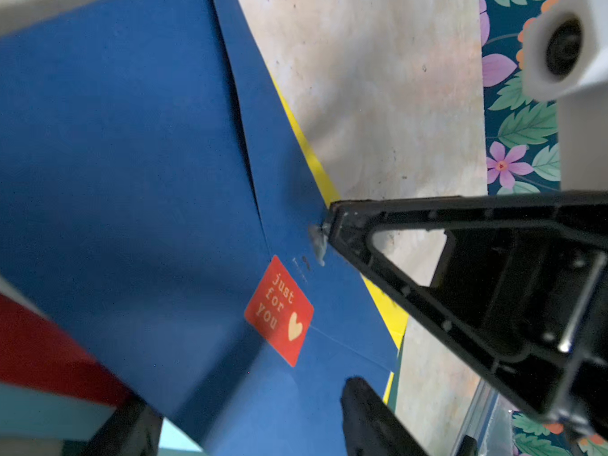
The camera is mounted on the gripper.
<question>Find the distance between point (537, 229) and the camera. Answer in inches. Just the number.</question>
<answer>4.0</answer>
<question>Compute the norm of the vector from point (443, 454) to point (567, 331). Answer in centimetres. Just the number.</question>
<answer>30.9</answer>
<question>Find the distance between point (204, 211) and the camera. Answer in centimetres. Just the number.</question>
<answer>9.8</answer>
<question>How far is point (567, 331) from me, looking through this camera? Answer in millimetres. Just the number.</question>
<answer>93</answer>
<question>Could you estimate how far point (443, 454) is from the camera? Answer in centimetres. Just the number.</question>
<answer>32.9</answer>
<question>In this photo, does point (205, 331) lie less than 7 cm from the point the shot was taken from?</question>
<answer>No.</answer>
